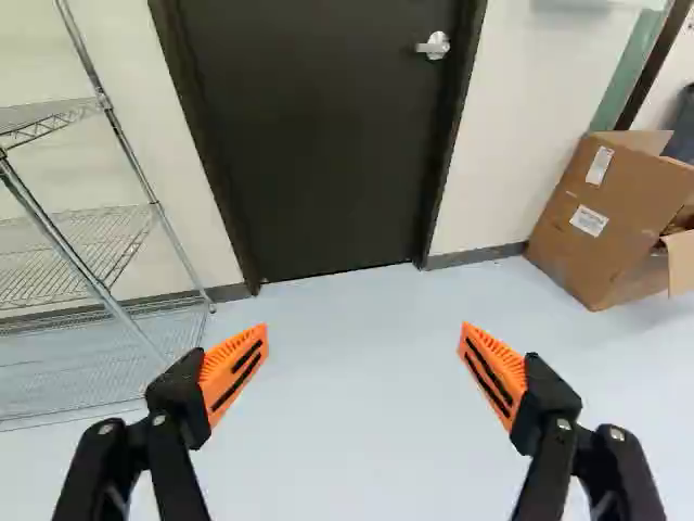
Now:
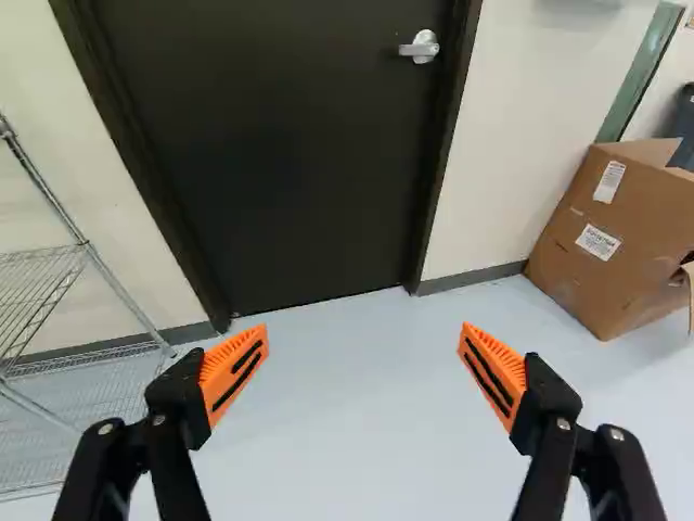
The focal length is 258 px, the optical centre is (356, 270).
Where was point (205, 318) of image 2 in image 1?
[242, 280]
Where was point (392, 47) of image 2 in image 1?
[410, 45]
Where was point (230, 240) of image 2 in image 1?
[267, 211]
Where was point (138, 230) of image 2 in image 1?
[194, 198]
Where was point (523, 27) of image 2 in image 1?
[521, 30]
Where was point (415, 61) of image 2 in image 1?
[429, 57]
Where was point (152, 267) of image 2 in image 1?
[202, 231]
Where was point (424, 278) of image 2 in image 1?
[431, 254]
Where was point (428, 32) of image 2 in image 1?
[441, 33]
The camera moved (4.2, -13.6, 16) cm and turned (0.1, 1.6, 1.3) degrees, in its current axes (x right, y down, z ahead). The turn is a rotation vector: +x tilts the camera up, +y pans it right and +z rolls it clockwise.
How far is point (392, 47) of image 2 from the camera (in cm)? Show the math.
In image 1: (410, 45)
Lens distortion: small
With the camera's turn undone = (410, 45) rotated by (-0.1, -1.6, -1.3) degrees = (397, 46)
Shift in x = 397 - 392 = 5 px, too small to triangulate
Estimated depth ~ 74.0 cm
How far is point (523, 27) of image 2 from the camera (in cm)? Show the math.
In image 1: (521, 30)
Lens distortion: small
With the camera's turn undone = (521, 30) rotated by (-0.1, -1.6, -1.3) degrees = (505, 31)
Shift in x = 505 - 523 = -18 px
Pixels from centre = 505 - 356 = 149 px
Depth = (focal length * move right - pixels from centre * move ahead) / shift = (258 * 4.2 - 149 * 16) / (-18) = (1083.6 - 2384) / (-18) = -1300.4 / (-18) = 72.2 cm
